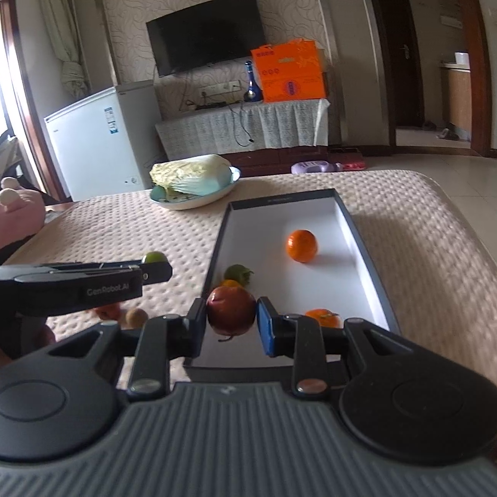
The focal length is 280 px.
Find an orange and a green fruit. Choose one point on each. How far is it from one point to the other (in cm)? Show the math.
Orange: pixel (302, 247), depth ≈ 33.2 cm
Green fruit: pixel (239, 273), depth ≈ 32.2 cm
Gap across the image ≈ 8.2 cm
Depth gap = 33.2 - 32.2 = 1.0 cm
Distance = √(gap across the image² + depth gap²) = √(8.2² + 1.0²) = 8.3 cm
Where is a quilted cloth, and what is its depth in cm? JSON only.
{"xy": [453, 302], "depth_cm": 22.7}
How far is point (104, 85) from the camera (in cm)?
227.6
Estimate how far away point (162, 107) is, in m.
2.30
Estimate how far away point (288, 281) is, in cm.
32.5
